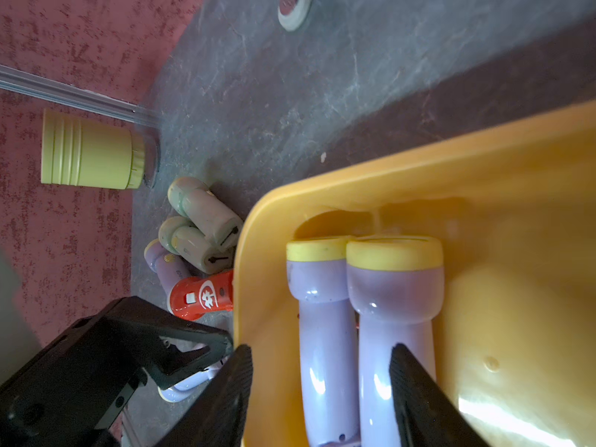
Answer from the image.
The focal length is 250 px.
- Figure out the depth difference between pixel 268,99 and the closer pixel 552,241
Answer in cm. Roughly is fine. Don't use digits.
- Sixteen centimetres.
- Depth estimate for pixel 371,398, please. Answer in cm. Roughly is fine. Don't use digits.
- Twelve centimetres.
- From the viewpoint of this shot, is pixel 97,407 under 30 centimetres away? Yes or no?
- Yes.
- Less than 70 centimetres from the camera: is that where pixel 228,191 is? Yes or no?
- Yes.
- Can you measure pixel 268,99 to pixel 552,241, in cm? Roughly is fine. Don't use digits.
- Twenty-four centimetres.
